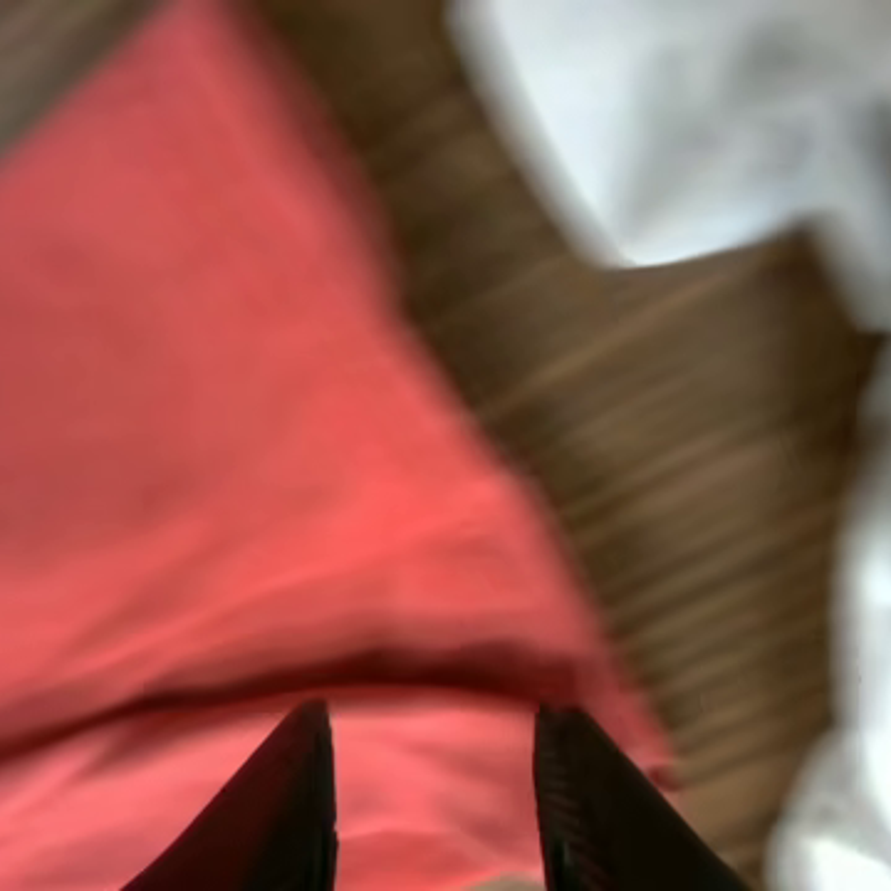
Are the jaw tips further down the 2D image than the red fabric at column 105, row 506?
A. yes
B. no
A
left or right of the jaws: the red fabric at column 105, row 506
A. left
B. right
A
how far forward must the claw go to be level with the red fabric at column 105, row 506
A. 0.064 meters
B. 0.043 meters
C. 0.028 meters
A
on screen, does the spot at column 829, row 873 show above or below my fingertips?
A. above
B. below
B
